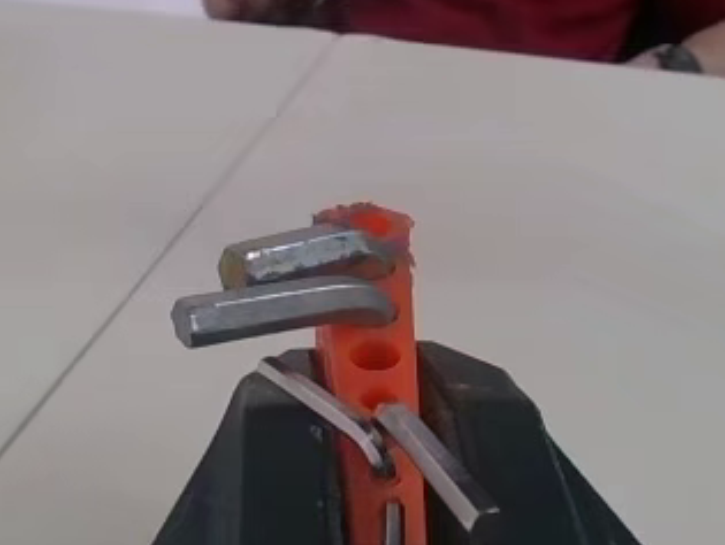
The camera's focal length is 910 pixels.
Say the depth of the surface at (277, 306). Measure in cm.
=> 7.8 centimeters.
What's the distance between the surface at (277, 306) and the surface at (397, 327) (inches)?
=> I'd say 0.5 inches.
